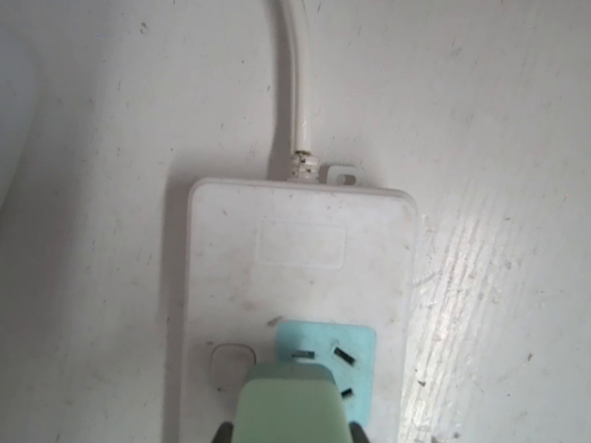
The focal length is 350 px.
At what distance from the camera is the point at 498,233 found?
0.15 m

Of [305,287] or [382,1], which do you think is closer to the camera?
[305,287]

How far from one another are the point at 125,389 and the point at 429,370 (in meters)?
0.13

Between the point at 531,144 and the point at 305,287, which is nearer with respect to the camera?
the point at 305,287

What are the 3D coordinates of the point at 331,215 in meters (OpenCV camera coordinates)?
(0.012, -0.002, 0.118)

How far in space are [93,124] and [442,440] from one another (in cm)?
19.5

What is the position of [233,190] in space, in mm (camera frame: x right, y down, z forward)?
(-20, -10, 117)

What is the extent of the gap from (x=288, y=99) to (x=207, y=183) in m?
0.05

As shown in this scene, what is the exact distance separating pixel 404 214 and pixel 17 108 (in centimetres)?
14.8

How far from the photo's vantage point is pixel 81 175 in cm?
14.6

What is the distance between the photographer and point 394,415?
0.403 ft

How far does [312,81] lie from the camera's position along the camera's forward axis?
0.475ft

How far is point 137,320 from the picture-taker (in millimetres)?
150

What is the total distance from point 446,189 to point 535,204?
0.124 ft

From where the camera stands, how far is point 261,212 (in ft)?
0.39

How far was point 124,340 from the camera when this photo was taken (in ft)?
0.49

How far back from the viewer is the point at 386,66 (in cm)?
14.5

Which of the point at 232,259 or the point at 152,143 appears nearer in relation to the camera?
the point at 232,259

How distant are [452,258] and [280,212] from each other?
8.0 cm

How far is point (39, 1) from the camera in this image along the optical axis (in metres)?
0.14

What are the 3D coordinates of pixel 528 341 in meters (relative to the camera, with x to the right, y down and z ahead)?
(0.100, 0.048, 0.152)
